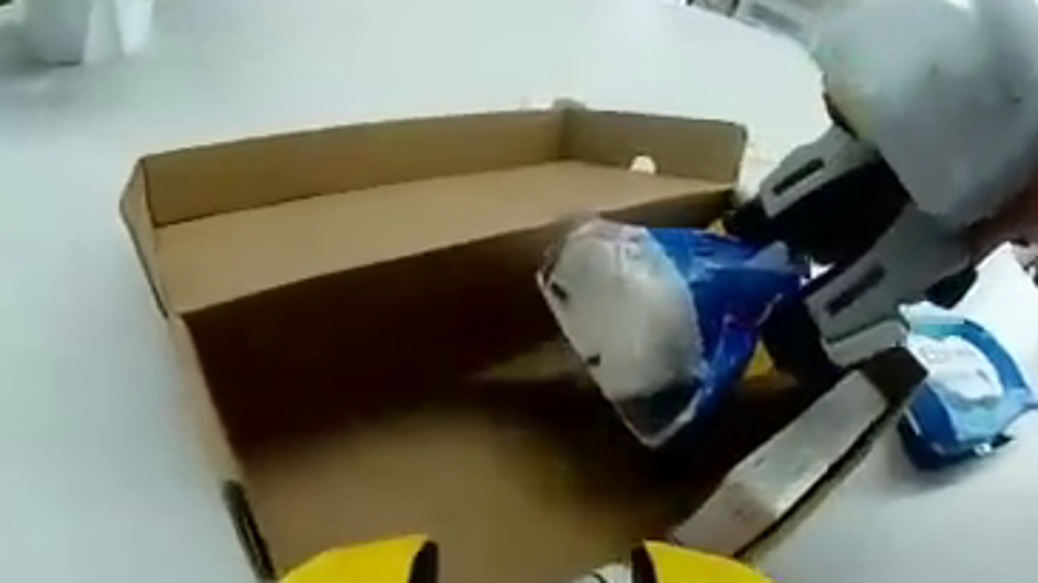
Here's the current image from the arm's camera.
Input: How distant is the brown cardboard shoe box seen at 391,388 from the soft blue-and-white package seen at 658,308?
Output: 126 mm
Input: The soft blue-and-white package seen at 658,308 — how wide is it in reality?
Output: 84 mm
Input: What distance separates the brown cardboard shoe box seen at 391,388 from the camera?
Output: 260 mm
